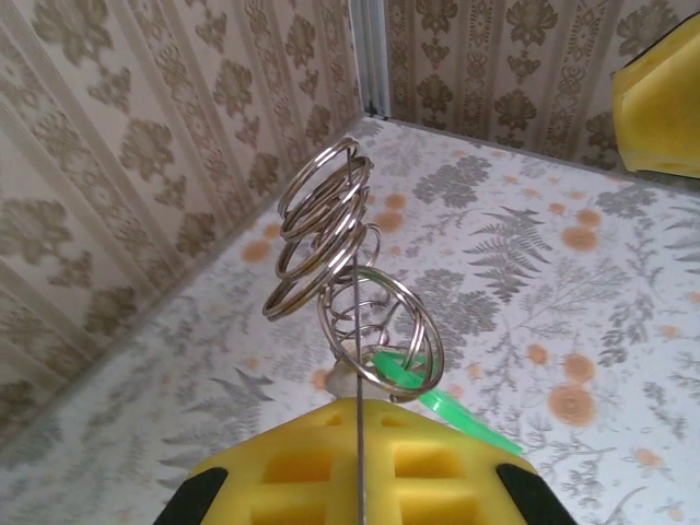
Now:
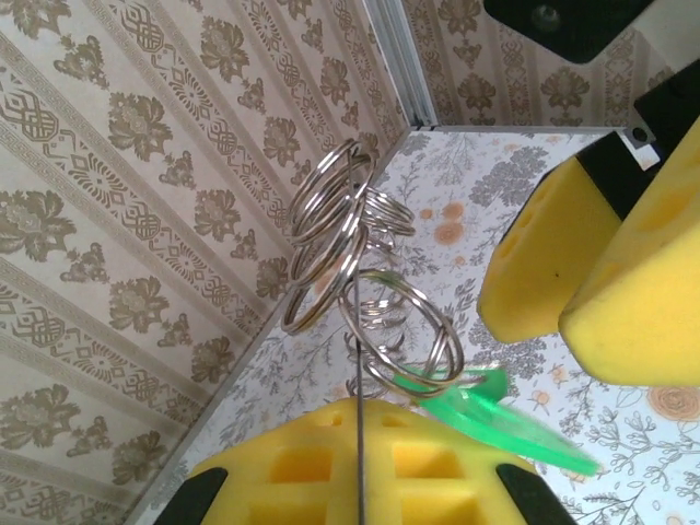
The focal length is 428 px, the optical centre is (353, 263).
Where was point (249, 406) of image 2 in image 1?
[148, 366]
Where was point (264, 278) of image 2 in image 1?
[187, 232]
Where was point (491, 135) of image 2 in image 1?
[442, 137]
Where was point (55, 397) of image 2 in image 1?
out of view
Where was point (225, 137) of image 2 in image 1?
[174, 66]
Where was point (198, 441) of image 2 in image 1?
[80, 397]
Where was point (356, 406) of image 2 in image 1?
on the gripper
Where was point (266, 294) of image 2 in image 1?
[185, 250]
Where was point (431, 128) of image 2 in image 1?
[384, 118]
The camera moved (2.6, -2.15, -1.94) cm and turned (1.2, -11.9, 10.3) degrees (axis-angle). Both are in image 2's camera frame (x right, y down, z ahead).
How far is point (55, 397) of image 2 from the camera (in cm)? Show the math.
In image 1: out of view, so can't triangulate
Depth ≈ 43.3 cm
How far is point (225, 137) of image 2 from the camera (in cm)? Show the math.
In image 1: (174, 66)
Lens distortion: small
With the camera's turn undone = (174, 66) rotated by (-1.2, 11.9, -10.3) degrees = (244, 114)
Disparity in y = 114 - 137 = -23 px
Pixels from centre = 114 - 263 = -149 px
Depth = (focal length * move down - pixels from centre * move ahead) / disparity = (428 * (-2.15) - (-149) * (-1.94)) / (-23) = (-920.2 - 289.06) / (-23) = -1209.26 / (-23) = 52.6 cm
